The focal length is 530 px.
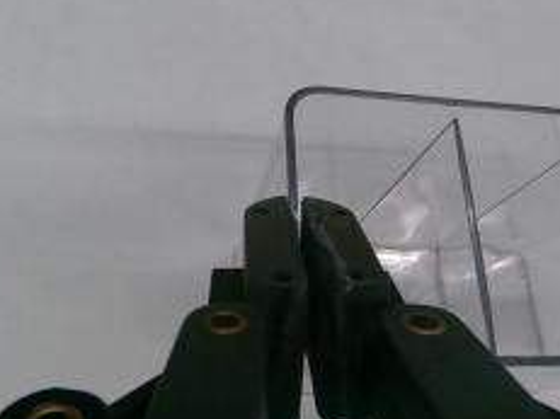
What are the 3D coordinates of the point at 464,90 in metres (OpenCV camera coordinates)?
(0.089, -0.057, 0.261)

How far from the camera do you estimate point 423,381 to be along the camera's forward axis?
6.3 cm

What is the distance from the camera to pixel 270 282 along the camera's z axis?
0.274 ft

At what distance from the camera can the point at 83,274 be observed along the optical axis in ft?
0.633

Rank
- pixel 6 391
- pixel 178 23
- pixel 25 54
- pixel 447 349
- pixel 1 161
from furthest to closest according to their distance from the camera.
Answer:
pixel 178 23 → pixel 25 54 → pixel 1 161 → pixel 6 391 → pixel 447 349

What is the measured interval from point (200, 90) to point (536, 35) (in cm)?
18.1

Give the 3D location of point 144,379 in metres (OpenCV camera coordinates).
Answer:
(-0.049, 0.061, 0.183)

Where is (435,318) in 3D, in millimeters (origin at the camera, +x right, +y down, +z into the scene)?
(22, 16, 76)

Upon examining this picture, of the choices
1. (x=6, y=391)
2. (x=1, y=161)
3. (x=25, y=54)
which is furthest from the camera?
(x=25, y=54)

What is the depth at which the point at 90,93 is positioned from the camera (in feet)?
0.730

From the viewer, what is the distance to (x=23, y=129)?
21.0cm

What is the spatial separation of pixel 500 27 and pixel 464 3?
2.3cm

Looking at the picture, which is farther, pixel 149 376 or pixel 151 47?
pixel 151 47

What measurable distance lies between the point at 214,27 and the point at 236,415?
220mm

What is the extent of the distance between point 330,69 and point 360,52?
19mm

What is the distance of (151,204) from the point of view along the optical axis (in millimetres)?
209

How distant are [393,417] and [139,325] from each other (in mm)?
137

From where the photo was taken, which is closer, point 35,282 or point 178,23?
point 35,282

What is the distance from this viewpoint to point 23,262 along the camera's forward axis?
190mm

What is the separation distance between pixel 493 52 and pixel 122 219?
0.201 metres

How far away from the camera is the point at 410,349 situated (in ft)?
0.227

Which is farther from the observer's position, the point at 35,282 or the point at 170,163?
the point at 170,163

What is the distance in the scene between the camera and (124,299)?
19.3cm
